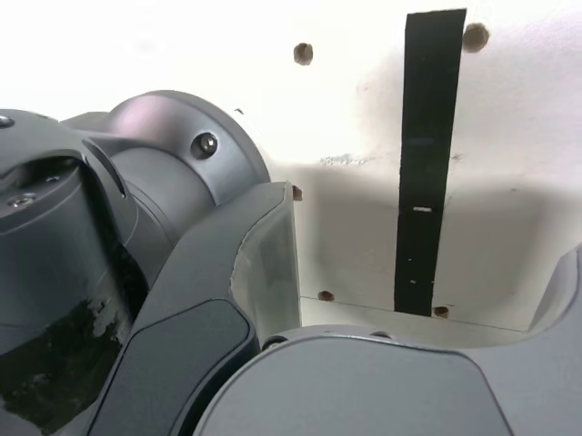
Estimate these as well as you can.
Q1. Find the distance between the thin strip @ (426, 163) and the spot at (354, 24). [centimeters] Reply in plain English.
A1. As the crow flies, the thin strip @ (426, 163) to the spot at (354, 24) is 6.4 centimeters.

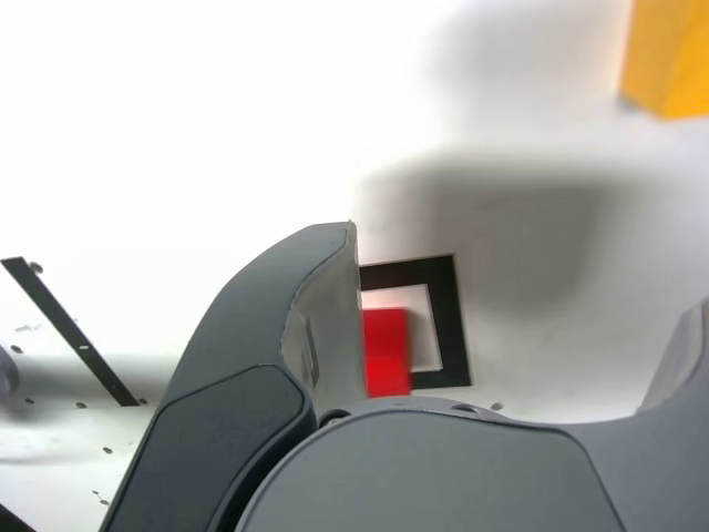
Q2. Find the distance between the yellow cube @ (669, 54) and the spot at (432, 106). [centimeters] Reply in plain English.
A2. As the crow flies, the yellow cube @ (669, 54) to the spot at (432, 106) is 8.5 centimeters.

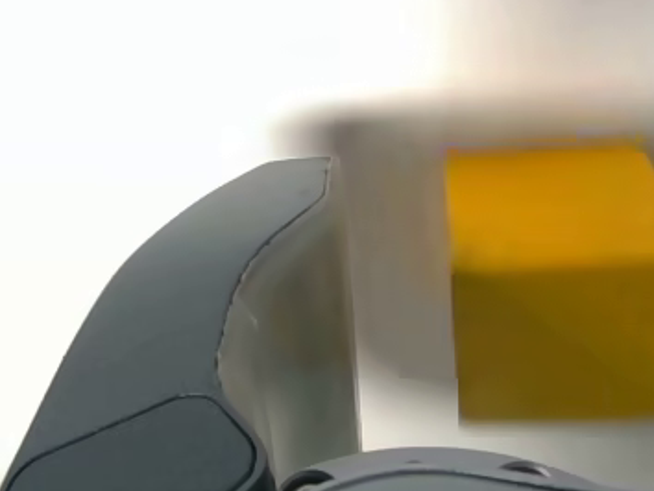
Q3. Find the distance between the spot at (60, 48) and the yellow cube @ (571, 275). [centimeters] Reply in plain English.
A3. As the crow flies, the spot at (60, 48) to the yellow cube @ (571, 275) is 10.9 centimeters.

